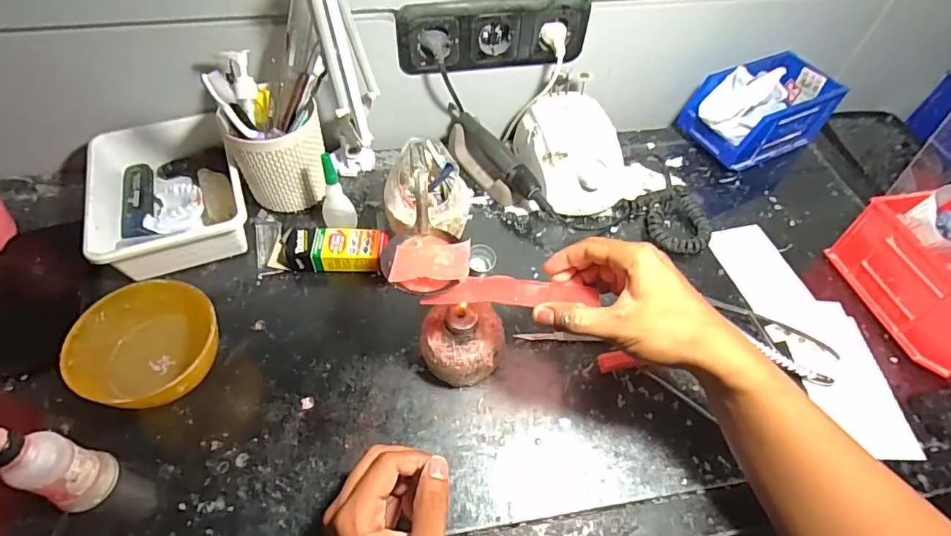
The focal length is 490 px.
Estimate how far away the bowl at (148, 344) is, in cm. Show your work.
Opposite edges: (61, 346), (218, 346)
Physical span ≈ 13.6 cm
Span in the image = 218 - 61 = 157 px
Depth = focal length * physical span / span in the image = 490 * 13.6 / 157 = 42.4 cm
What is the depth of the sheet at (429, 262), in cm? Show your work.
Opposite edges: (392, 260), (469, 259)
Physical span ≈ 6.4 cm
Span in the image = sqrt((469 - 392)^2 + (260 - 259)^2) = 77 px
Depth = focal length * physical span / span in the image = 490 * 6.4 / 77 = 40.7 cm
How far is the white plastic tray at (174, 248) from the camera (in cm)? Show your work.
Opposite edges: (164, 121), (164, 274)
Physical span ≈ 16.7 cm
Span in the image = 274 - 121 = 153 px
Depth = focal length * physical span / span in the image = 490 * 16.7 / 153 = 53.5 cm
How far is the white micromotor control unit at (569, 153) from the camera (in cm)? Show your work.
Opposite edges: (569, 91), (569, 215)
Physical span ≈ 15.0 cm
Span in the image = 215 - 91 = 124 px
Depth = focal length * physical span / span in the image = 490 * 15.0 / 124 = 59.3 cm
